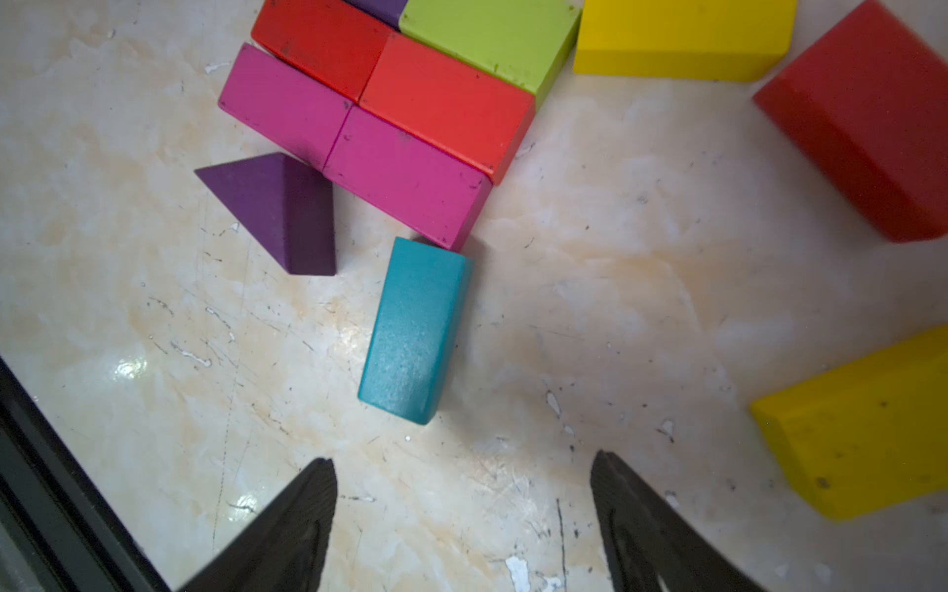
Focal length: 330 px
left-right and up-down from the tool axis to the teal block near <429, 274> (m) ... 0.01 left, 0.04 up
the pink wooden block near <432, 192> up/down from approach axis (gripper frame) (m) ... 0.06 up
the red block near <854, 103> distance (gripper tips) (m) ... 0.15
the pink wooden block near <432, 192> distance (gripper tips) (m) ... 0.09
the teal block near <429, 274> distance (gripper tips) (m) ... 0.06
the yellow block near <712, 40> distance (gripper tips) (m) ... 0.14
